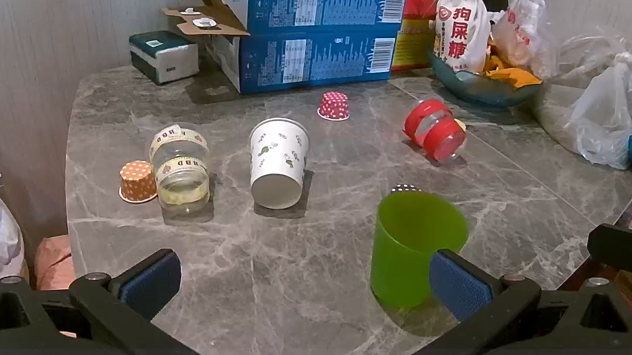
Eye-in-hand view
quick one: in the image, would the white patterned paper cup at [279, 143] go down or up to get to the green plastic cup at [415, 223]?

down

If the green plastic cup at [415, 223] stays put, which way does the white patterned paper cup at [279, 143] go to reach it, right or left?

right

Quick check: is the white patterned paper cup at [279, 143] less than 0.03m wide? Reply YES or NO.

NO

